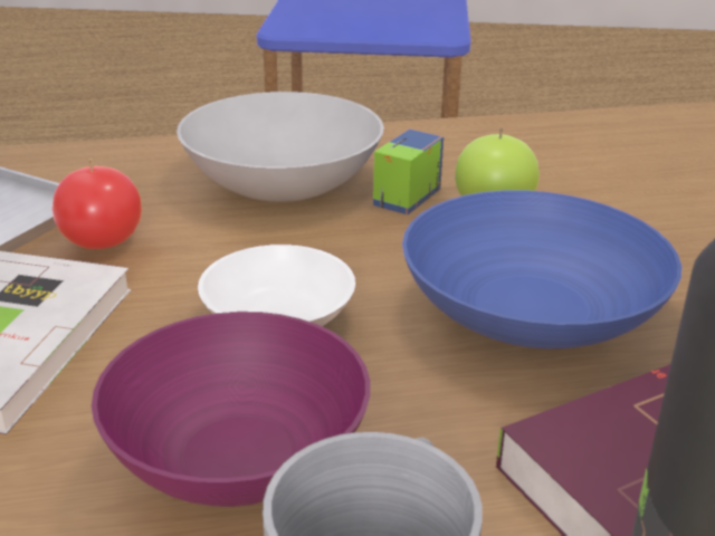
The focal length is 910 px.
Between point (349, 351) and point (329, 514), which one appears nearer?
point (329, 514)

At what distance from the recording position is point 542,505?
0.502 m

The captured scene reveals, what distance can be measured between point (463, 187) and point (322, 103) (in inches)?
7.91

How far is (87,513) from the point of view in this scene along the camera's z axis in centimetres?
49.8

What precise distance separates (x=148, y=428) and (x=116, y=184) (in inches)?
10.17

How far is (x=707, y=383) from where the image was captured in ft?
0.836

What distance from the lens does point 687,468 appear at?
0.270 m

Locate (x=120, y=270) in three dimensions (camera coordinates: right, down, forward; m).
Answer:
(-0.178, 0.002, 0.686)

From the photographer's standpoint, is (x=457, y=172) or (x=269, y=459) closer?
(x=269, y=459)

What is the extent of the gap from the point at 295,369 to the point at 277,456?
61 mm

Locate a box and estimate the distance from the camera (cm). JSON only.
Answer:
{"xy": [408, 171], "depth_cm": 79.3}

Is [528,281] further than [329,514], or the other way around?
[528,281]

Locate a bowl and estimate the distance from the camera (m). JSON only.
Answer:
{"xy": [227, 402], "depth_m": 0.571}

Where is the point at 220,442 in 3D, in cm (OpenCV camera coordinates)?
(-8.1, 10.4, 54.3)

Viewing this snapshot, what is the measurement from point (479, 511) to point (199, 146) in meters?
0.590

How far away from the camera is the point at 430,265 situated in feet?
2.269

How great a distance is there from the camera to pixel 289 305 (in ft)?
2.216

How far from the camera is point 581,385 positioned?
0.602 m

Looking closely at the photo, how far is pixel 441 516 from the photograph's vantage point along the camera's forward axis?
38.6 centimetres
